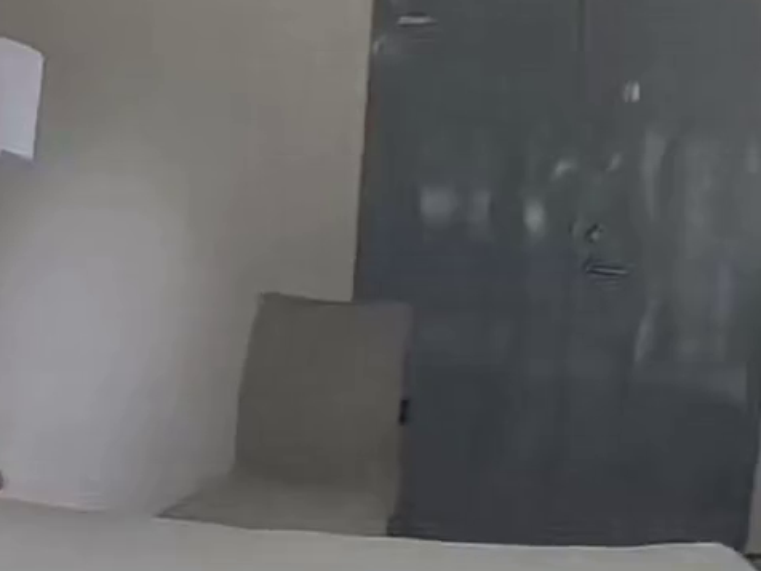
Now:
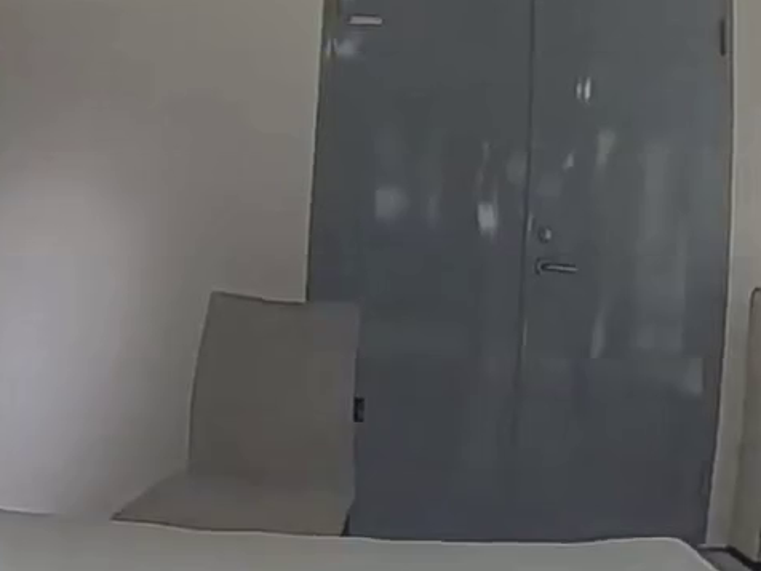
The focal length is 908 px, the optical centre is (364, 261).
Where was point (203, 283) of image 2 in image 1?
[252, 283]
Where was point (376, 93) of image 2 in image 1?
[425, 93]
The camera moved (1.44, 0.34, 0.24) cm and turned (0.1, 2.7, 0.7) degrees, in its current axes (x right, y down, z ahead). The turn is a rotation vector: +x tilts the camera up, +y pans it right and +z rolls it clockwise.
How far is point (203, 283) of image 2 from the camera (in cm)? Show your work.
Same point in image 1: (252, 283)
Lens distortion: small
With the camera's turn undone = (252, 283) rotated by (-0.1, -2.7, -0.7) degrees = (209, 286)
Parallax in x = 209 - 203 = 6 px, too small to triangulate
Depth by eye ≈ 291.9 cm
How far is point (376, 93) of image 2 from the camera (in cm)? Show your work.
Same point in image 1: (425, 93)
Lens distortion: small
With the camera's turn undone = (425, 93) rotated by (-0.1, -2.7, -0.7) degrees = (380, 95)
Parallax in x = 380 - 376 = 4 px, too small to triangulate
Depth by eye ≈ 298.1 cm
